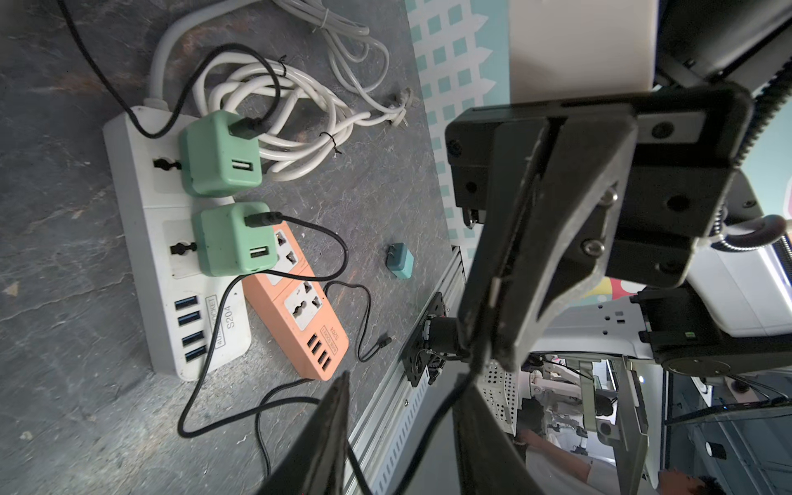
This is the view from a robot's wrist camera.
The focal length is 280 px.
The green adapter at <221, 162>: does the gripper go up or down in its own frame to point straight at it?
up
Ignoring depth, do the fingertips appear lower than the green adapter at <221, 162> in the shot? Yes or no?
yes
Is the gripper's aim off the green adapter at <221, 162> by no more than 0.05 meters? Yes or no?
no
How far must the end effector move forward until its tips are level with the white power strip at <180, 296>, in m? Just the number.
0.074
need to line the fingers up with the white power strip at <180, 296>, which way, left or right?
left
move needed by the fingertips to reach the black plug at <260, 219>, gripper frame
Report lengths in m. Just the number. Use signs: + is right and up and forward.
[-0.081, +0.026, +0.087]
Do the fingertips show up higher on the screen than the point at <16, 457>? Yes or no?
yes
